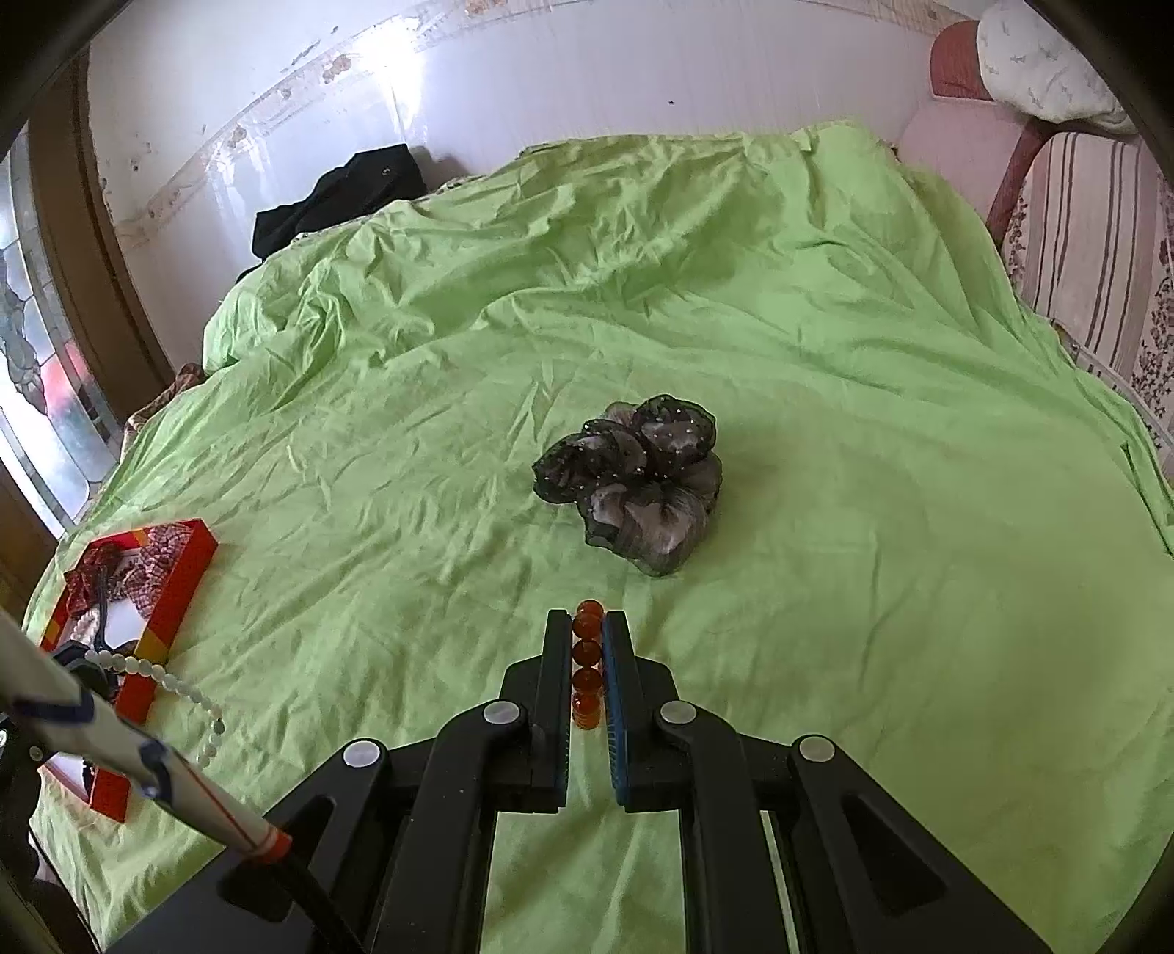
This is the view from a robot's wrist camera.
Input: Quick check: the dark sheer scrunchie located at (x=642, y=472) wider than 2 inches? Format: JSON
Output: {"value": true}
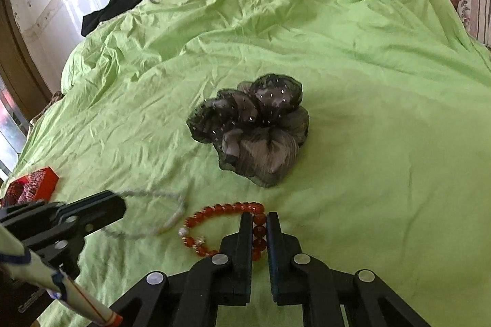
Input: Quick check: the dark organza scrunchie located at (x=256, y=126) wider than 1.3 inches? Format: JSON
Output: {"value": true}
